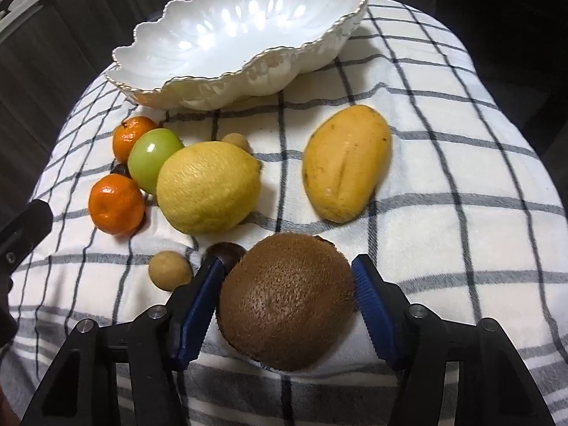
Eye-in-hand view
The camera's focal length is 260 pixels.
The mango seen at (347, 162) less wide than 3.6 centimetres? no
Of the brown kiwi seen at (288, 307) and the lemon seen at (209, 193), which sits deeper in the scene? the lemon
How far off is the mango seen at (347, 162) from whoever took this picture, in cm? 14.2 centimetres
